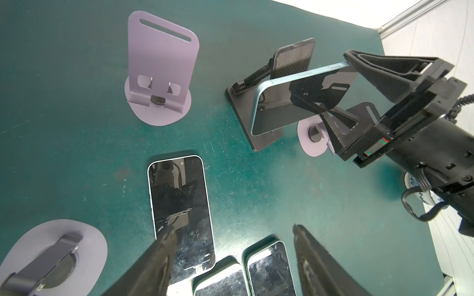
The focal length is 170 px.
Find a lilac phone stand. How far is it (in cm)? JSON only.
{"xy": [163, 45], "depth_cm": 14.9}
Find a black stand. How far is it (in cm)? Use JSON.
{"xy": [290, 61], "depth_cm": 18.6}
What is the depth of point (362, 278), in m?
0.343
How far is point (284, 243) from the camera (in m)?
0.284
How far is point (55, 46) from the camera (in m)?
0.200
